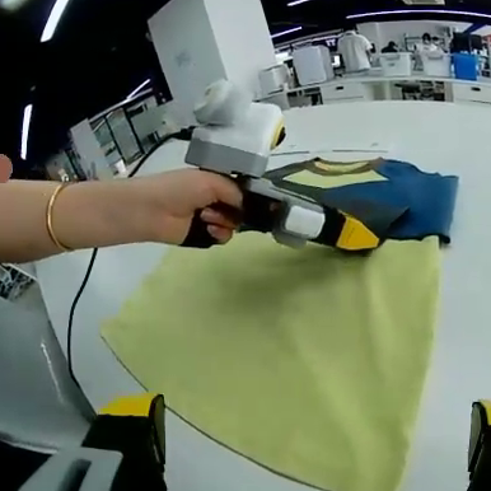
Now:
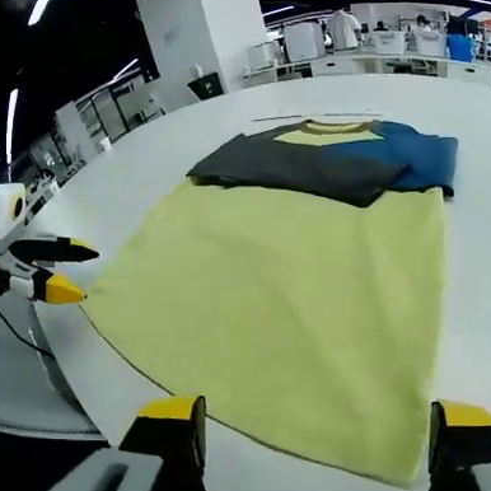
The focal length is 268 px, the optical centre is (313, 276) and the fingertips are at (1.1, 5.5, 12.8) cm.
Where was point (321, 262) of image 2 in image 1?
[322, 311]
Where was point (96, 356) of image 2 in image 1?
[117, 383]
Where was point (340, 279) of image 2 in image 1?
[339, 326]
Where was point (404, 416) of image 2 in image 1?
[391, 448]
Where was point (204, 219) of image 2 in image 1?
[216, 263]
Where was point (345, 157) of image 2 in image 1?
[349, 201]
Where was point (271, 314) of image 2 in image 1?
[276, 356]
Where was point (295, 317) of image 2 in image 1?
[298, 359]
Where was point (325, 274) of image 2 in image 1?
[325, 321]
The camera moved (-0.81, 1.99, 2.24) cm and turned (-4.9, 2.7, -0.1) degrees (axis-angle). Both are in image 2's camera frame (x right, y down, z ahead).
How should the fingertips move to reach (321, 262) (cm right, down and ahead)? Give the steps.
Match in image 1: (322, 311)
Lens distortion: small
Without the rotation = (322, 311) rotated by (4.9, -2.7, 0.1) degrees = (309, 288)
Parallax in y = 288 - 262 = 26 px
Pixels from centre = 288 - 276 = 12 px
Depth = (focal length * move down - pixels from centre * move ahead) / parallax = (268 * 1.99 - 12 * 2.24) / 26 = (533.32 - 26.88) / 26 = 506.44 / 26 = 19.5 cm
Right of the camera = (x - centre x) * depth / focal length = (321 - 313) * 19.5 / 268 = 0.6 cm
Down from the camera = (y - centre y) * depth / focal length = (262 - 276) * 19.5 / 268 = -1.0 cm
From the fingertips = (right, down, depth) - fingertips = (0.6, -1.0, 19.5) - (1.1, 5.5, 12.8) = (-0.5, -6.5, 6.7) cm
Would closing now pinch that exact spot? no
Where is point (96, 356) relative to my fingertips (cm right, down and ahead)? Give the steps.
Match in image 1: (117, 383)
Lens distortion: too large to triangulate
Depth ~ 17.5 cm
Right of the camera ~ -19.6 cm
Down from the camera ~ 7.2 cm
From the fingertips = (right, down, depth) - fingertips = (-19.6, 7.2, 17.5) - (1.1, 5.5, 12.8) = (-20.7, 1.7, 4.7) cm
Would closing now pinch that exact spot? no
